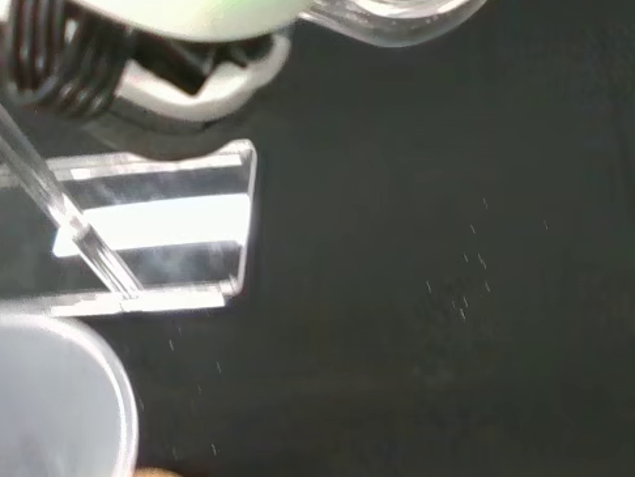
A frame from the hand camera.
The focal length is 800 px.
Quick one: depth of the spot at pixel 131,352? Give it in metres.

0.414 metres from the camera.

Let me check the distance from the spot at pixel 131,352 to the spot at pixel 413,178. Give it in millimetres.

175 millimetres

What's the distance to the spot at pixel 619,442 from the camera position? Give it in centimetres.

Depth: 33.2 centimetres.

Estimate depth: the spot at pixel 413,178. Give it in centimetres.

Estimated at 43.2 centimetres.

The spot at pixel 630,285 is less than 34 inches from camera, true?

yep

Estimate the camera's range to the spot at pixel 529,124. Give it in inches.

The depth is 17.0 inches.

